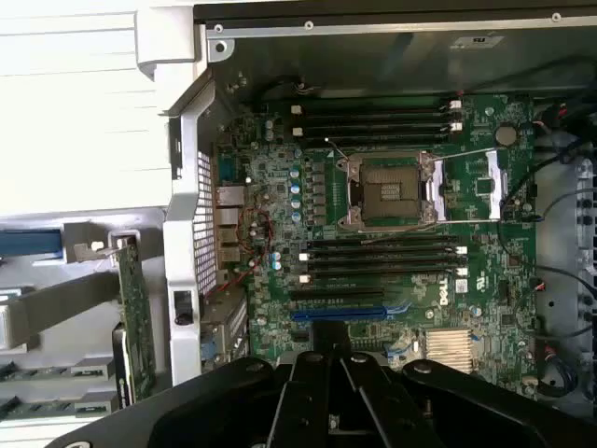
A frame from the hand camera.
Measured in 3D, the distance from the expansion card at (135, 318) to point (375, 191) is 248 millimetres.
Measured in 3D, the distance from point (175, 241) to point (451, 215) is 271 millimetres.
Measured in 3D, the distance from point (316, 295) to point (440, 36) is 238 millimetres.
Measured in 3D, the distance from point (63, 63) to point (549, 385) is 589 millimetres.
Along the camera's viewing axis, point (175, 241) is 206 millimetres out.
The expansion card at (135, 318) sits 319 millimetres from the camera.
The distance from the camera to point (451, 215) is 362 millimetres.
